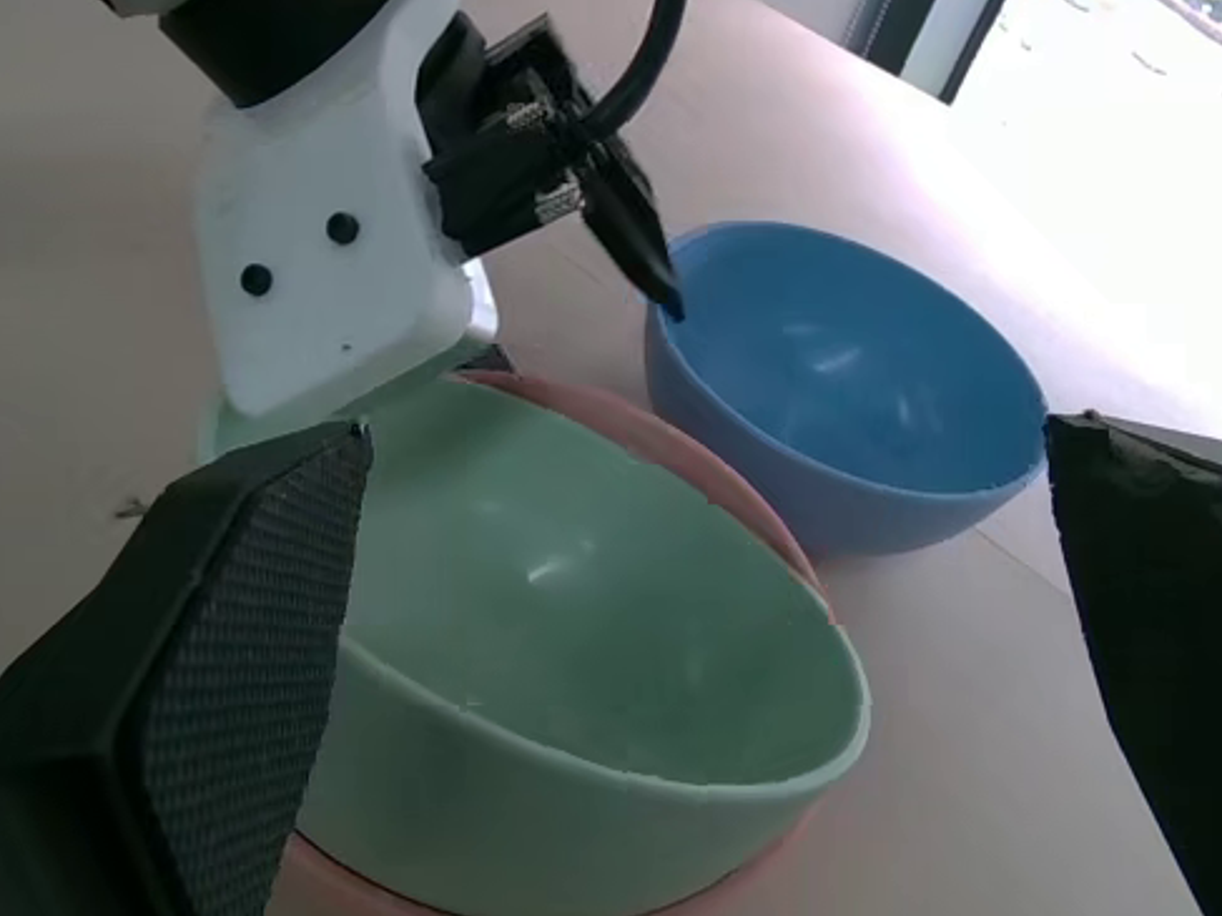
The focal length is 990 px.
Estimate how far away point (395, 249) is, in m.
0.175
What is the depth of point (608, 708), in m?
0.236
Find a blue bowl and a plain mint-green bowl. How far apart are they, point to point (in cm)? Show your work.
Blue bowl: at (841, 380), depth ≈ 36.7 cm
Plain mint-green bowl: at (595, 696), depth ≈ 23.8 cm
Difference across the image ≈ 11.4 cm
Depth difference = 36.7 - 23.8 = 12.9 cm
Straight-line distance = √(difference across the image² + depth difference²) = √(11.4² + 12.9²) = 17.2 cm
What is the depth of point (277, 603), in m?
0.077
